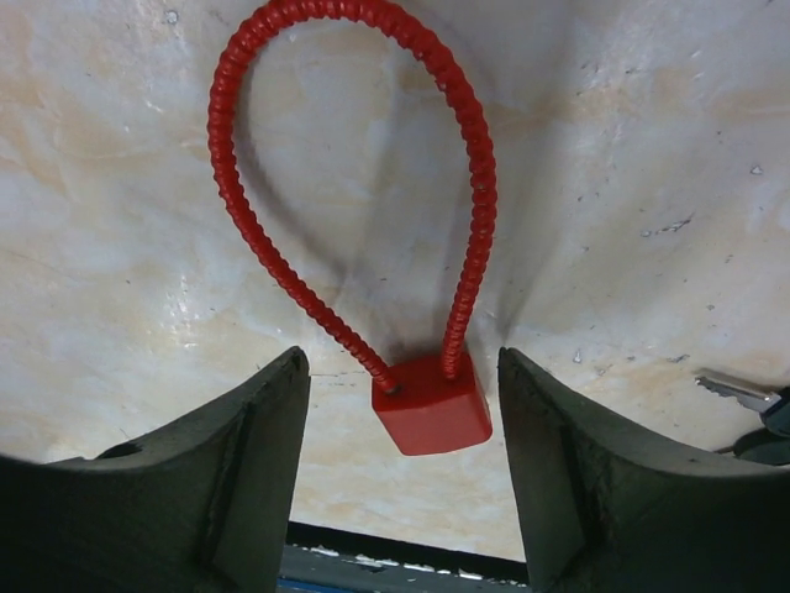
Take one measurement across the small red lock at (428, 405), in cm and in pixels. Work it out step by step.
Real size ≈ 3.3 cm
Edge pixels: (380, 419), (482, 391)
Size in the image = √((482 − 380)² + (419 − 391)²) = 106 px
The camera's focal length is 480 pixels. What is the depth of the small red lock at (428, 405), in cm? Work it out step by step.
Depth = focal length × real size ÷ size in the image = 480 × 3.3 ÷ 106 = 14.9 cm
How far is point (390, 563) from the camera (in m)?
0.296
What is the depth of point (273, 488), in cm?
10.7
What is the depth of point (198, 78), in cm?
10.4
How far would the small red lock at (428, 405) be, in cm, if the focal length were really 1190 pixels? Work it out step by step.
Depth = focal length × real size ÷ size in the image = 1190 × 3.3 ÷ 106 = 37.0 cm
